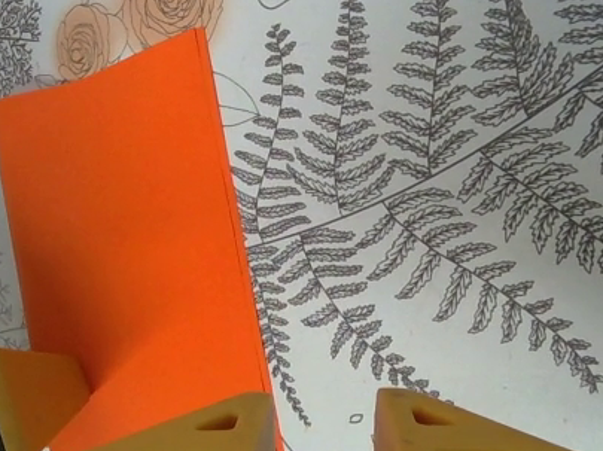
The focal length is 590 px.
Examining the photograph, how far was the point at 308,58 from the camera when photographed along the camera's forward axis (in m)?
0.136

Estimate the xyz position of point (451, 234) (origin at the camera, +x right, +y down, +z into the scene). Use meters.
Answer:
(0.032, 0.002, 0.123)

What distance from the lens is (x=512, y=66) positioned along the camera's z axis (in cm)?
11.0

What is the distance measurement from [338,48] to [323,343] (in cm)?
7.1

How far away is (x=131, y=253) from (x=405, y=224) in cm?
9.3

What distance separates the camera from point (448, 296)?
12.5cm

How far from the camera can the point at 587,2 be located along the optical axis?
101mm

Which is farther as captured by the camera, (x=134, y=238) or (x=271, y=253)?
(x=134, y=238)

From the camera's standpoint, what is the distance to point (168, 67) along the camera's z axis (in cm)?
16.2

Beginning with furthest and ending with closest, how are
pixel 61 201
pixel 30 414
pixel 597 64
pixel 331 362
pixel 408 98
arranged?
1. pixel 61 201
2. pixel 30 414
3. pixel 331 362
4. pixel 408 98
5. pixel 597 64

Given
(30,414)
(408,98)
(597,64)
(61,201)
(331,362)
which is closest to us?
(597,64)

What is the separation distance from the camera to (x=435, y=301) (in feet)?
0.416

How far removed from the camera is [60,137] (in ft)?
0.642

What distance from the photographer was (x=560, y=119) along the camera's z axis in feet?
0.351

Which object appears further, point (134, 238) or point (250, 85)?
point (134, 238)

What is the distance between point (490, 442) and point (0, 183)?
205 millimetres

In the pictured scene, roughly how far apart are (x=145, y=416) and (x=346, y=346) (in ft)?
0.271

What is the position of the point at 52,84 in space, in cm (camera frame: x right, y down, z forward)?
(-8.2, -4.7, 19.4)

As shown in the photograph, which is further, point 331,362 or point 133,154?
point 133,154

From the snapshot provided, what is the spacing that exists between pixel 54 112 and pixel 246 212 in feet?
0.283

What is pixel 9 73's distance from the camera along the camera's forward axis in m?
0.208

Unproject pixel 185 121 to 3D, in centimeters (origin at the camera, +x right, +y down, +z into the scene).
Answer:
(-3.2, -2.9, 16.2)

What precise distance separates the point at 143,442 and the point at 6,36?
18.1cm
